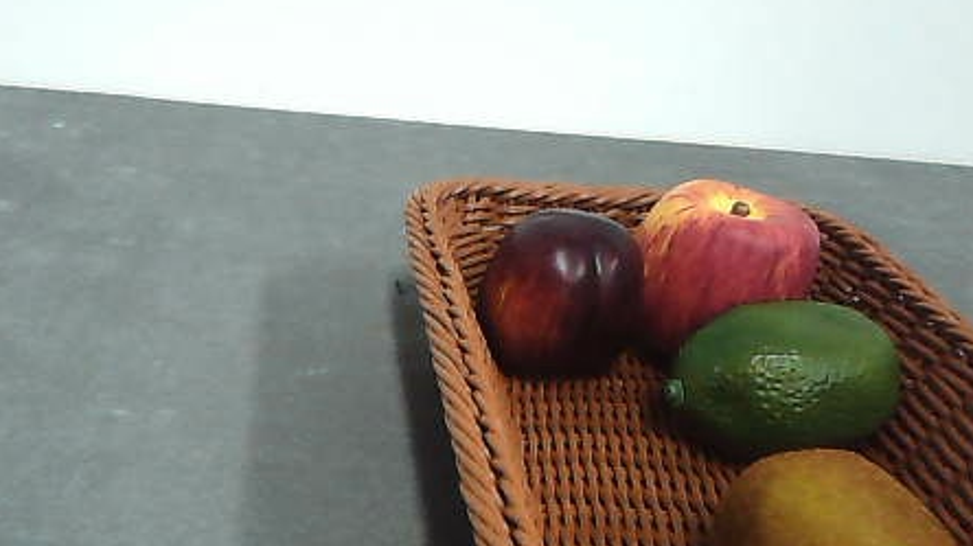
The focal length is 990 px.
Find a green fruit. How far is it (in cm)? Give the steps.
Location: (787, 378)
Edges: (663, 394), (899, 360)
Apparent size = sqrt((899 - 663)^2 + (394 - 360)^2) = 238 px
Physical size: about 7.8 cm
Depth = focal length * physical size / apparent size = 990 * 7.8 / 238 = 32.4 cm
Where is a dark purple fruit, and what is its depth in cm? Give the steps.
Location: (564, 288)
Edges: (561, 211), (561, 376)
Apparent size = 376 - 211 = 165 px
Physical size: about 6.3 cm
Depth = focal length * physical size / apparent size = 990 * 6.3 / 165 = 37.8 cm
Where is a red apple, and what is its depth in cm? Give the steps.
Location: (724, 253)
Edges: (643, 280), (808, 214)
Apparent size = sqrt((808 - 643)^2 + (280 - 214)^2) = 178 px
Physical size: about 6.6 cm
Depth = focal length * physical size / apparent size = 990 * 6.6 / 178 = 36.7 cm
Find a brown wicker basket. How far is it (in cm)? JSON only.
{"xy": [548, 479], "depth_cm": 33.6}
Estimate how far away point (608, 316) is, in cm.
37.7
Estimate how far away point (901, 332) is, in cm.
36.9
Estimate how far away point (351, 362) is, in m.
0.41
